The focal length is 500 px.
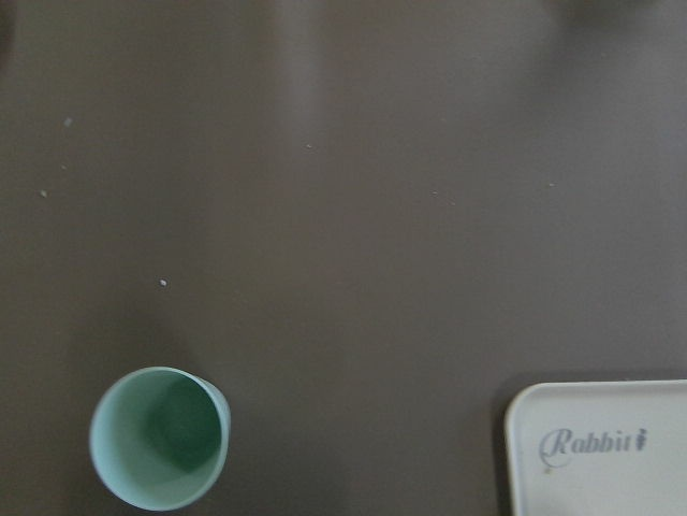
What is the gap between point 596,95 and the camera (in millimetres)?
441

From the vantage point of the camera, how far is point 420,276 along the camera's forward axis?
398 mm

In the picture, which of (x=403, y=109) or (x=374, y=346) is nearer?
(x=374, y=346)

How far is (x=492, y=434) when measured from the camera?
381mm

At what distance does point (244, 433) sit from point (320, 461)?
0.196 feet

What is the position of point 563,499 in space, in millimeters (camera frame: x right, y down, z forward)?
(165, 180, 376)

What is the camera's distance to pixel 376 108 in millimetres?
421

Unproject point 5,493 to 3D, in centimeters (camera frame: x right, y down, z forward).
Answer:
(-23.7, 16.3, 34.6)

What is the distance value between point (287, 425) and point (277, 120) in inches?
9.47

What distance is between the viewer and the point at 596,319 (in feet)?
1.326

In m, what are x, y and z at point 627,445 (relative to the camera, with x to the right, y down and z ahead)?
(0.220, 0.143, 0.387)

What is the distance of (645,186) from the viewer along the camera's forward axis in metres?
0.430

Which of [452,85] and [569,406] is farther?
[452,85]

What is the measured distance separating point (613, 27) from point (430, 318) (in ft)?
1.054

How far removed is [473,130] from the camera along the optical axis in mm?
425

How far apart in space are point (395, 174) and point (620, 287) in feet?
0.682

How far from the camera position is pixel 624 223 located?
0.422m

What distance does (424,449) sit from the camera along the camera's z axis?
0.375m

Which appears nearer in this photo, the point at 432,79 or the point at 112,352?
the point at 112,352

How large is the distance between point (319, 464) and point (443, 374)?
0.378 feet

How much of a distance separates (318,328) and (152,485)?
0.152 metres
